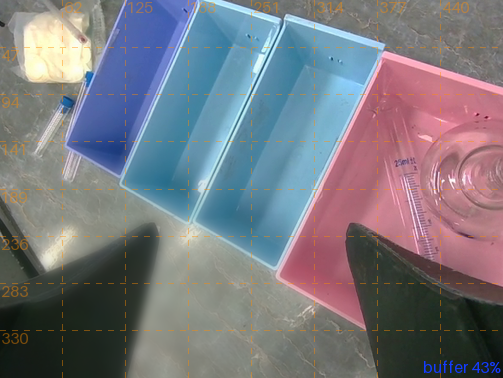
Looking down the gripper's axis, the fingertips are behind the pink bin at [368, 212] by 8.3 centimetres.
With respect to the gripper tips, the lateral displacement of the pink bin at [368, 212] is 9.7 centimetres to the right.
